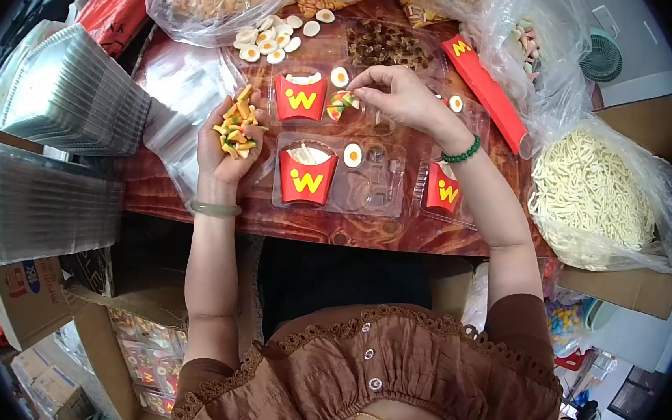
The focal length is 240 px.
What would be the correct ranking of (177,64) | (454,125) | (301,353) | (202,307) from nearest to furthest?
(301,353), (454,125), (202,307), (177,64)

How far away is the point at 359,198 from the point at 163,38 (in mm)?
516

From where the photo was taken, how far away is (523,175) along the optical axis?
1.440 feet

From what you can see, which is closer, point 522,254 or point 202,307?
point 522,254

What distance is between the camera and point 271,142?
355mm

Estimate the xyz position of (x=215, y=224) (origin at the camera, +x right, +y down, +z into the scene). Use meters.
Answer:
(-0.153, 0.019, 0.282)

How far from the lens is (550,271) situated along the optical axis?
0.977 m

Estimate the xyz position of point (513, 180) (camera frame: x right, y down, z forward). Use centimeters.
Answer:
(39.9, -6.3, 43.3)

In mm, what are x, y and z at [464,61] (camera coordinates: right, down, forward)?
(260, -297, 368)

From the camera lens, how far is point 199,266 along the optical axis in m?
0.283

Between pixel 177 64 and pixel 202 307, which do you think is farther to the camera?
pixel 177 64

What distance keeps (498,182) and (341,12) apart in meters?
0.415

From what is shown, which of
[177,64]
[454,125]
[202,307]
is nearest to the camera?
[454,125]

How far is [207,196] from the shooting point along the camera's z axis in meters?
0.273

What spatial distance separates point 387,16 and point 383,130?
267 millimetres

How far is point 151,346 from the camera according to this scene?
44.0 cm

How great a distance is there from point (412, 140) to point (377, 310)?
28.3 cm

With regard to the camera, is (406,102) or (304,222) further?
(304,222)

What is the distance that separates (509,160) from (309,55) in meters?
0.465

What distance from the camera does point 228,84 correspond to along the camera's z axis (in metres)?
0.333

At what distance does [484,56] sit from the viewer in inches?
13.07

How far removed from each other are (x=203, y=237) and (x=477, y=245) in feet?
1.604

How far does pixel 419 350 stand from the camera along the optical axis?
0.207 metres
